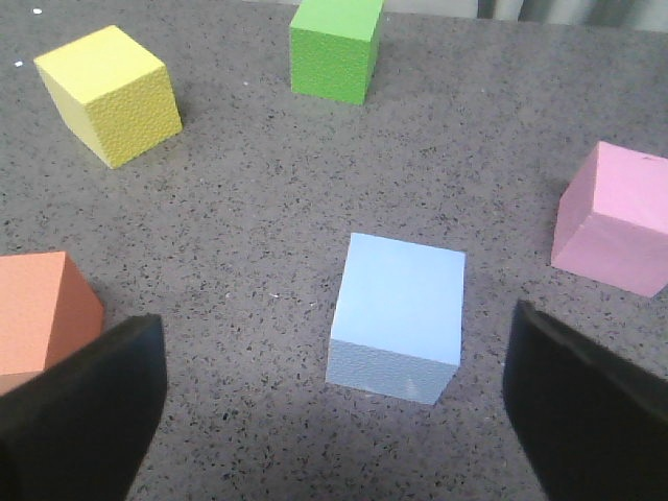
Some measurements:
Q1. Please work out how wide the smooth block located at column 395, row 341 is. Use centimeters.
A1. 6 centimeters

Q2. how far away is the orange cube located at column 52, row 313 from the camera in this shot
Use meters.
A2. 0.23 meters

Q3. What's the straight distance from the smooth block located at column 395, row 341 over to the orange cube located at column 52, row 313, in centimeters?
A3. 16 centimeters

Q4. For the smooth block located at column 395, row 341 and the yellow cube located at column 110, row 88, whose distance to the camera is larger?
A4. the yellow cube

